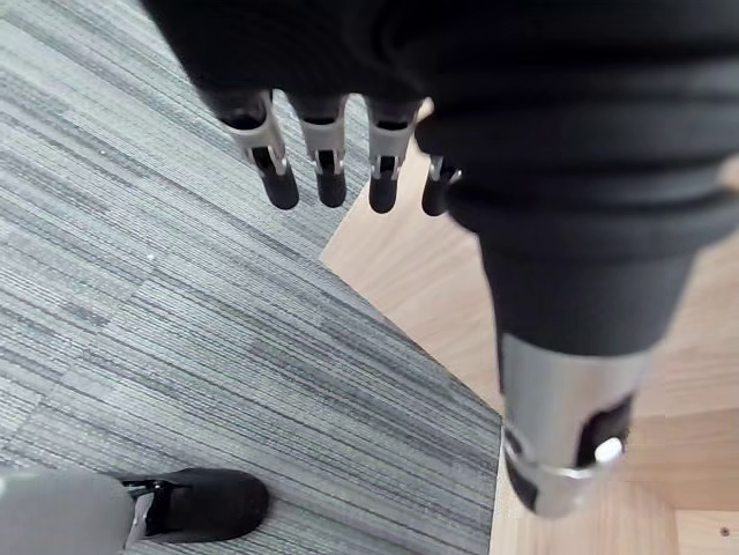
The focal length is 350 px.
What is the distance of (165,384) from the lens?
41.1 cm

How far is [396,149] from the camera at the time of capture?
134 millimetres

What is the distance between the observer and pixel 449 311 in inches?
17.06

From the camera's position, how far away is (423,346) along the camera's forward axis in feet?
1.724

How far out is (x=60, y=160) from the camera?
464 mm

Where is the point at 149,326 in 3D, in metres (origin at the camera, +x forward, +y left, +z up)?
(0.428, 0.280, -0.050)

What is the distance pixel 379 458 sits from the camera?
19.03 inches

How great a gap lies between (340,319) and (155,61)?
53.5 cm

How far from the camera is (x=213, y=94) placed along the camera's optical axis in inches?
3.23

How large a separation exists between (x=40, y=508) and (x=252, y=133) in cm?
19.0

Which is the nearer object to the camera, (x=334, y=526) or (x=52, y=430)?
(x=52, y=430)

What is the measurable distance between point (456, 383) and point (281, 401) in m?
0.293

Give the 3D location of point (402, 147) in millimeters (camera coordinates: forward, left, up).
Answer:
(133, -9, 53)

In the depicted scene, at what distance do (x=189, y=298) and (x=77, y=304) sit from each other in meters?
0.116

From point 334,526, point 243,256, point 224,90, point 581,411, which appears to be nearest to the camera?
point 581,411

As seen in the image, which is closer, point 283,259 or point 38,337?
point 38,337

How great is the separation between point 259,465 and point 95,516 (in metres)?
0.245

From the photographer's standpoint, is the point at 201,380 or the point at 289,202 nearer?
the point at 289,202

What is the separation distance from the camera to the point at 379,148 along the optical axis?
0.445 ft

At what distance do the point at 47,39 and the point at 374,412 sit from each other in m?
0.750

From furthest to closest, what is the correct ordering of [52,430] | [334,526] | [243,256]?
[243,256]
[334,526]
[52,430]

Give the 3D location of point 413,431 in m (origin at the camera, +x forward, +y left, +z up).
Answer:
(0.522, -0.054, -0.219)

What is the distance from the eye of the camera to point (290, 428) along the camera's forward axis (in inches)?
17.66
